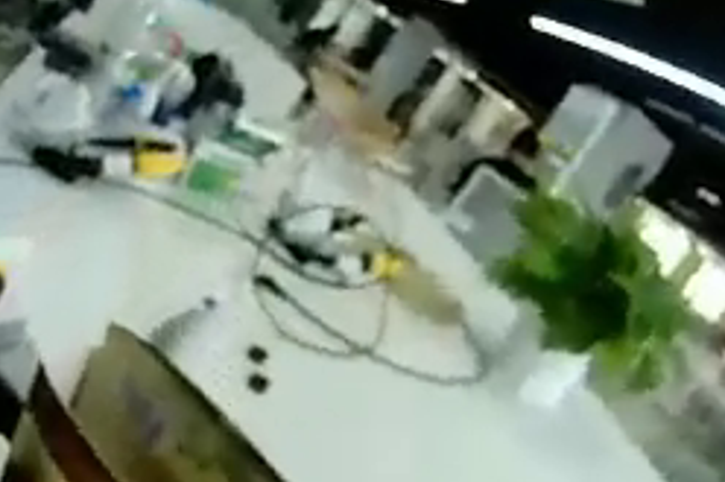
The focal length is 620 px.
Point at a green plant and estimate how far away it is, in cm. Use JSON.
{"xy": [597, 287], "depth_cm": 83.1}
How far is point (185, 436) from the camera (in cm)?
19.8
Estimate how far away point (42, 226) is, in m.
0.544
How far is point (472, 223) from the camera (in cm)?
334.8
